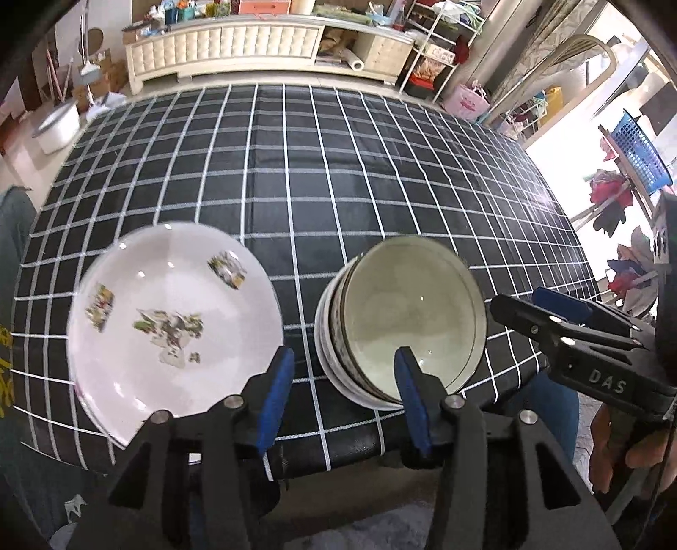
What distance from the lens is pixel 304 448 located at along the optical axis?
7.03 inches

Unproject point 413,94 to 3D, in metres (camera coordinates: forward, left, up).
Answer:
(1.383, -0.488, 1.294)

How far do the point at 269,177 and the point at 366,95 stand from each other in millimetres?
324

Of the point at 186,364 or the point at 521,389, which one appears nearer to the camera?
the point at 186,364

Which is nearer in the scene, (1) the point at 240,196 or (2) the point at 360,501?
(1) the point at 240,196

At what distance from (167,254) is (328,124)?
30.4 centimetres

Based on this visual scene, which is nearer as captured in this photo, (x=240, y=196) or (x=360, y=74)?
(x=240, y=196)

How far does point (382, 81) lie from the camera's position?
138.0 centimetres

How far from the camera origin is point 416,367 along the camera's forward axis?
0.098 meters

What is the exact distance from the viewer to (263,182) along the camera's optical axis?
270 mm

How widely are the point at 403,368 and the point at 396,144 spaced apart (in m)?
0.374

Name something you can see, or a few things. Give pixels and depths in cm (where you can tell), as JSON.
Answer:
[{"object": "blue basket", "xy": [639, 148]}, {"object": "table", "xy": [339, 169], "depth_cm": 30.8}, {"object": "pale tub", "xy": [59, 127]}]

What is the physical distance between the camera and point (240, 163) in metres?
0.273

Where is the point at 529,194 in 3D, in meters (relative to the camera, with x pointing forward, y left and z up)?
(0.460, -0.432, 0.205)

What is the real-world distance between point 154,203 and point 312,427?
28.0 cm

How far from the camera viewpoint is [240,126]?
0.300 metres

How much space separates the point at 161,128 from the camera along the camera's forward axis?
0.266m

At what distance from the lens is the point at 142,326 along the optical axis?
15.8cm
